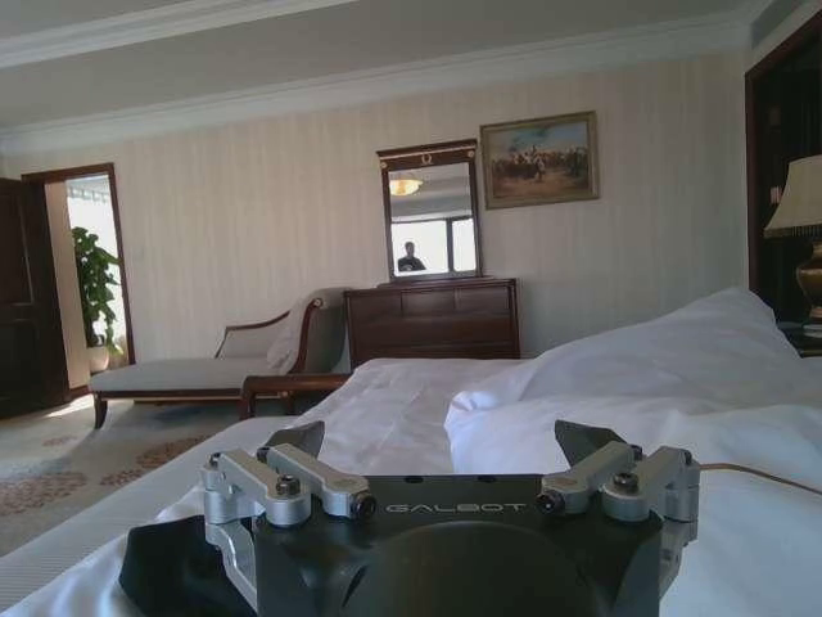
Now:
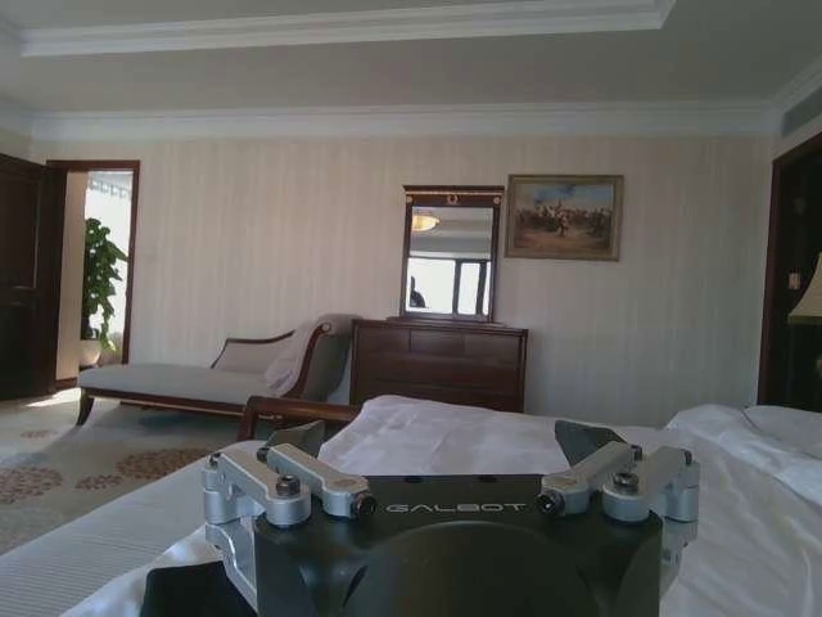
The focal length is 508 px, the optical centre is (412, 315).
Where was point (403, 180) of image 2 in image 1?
[376, 146]
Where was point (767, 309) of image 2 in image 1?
[751, 226]
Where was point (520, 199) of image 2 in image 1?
[494, 149]
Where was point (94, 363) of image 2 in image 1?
[105, 368]
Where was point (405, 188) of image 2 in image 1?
[378, 154]
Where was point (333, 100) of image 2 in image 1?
[294, 74]
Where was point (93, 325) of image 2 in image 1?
[97, 332]
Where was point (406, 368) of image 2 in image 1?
[402, 332]
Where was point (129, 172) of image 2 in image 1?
[104, 176]
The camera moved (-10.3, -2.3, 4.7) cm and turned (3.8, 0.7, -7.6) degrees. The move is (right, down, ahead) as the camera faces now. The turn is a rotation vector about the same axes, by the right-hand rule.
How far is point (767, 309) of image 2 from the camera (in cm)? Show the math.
In image 1: (751, 226)
Lens distortion: small
Without the rotation = (751, 226) rotated by (-3.8, -0.7, 7.6) degrees = (746, 305)
Disparity in x = 746 − 767 = -21 px
Pixels from centre = 746 − 412 = 334 px
Depth = (focal length × move right − pixels from centre × move ahead) / disparity = (508 × (-10.3) − 334 × 4.7) / (-21) = (-5232.4 − 1569.8) / (-21) = -6802.2 / (-21) = 323.9 cm
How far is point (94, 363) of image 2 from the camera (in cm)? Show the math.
In image 1: (105, 368)
Lens distortion: small
Without the rotation = (105, 368) rotated by (-3.8, -0.7, 7.6) degrees = (88, 361)
Disparity in x = 88 − 94 = -6 px, too small to triangulate
Depth by eye ≈ 527.7 cm
